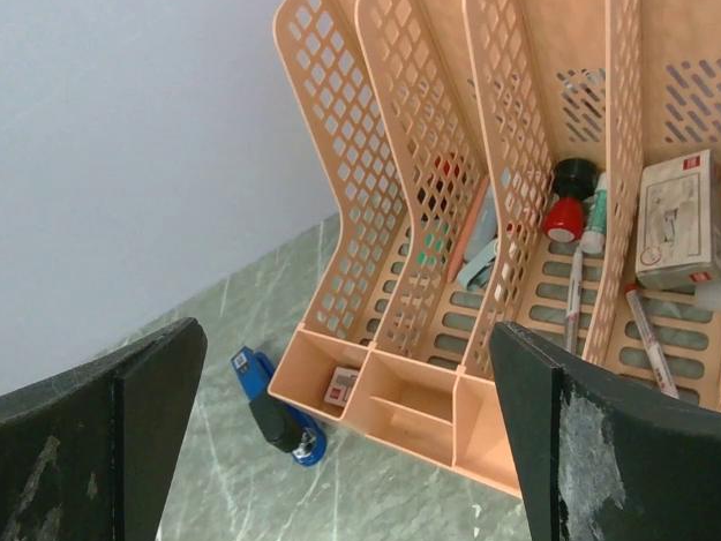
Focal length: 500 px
> Along the viewing direction, how far away is pixel column 103, row 233 (millimetres)?
The depth of pixel column 103, row 233 is 593 millimetres.
> Depth of pixel column 353, row 478 from the viewer (millimetres)?
The z-distance from the camera to pixel column 353, row 478 is 459 millimetres.
> camera to pixel column 345, row 51 distance pls
I need it in millimetres.
Pixel column 345, row 51 has a depth from the camera of 456 millimetres.
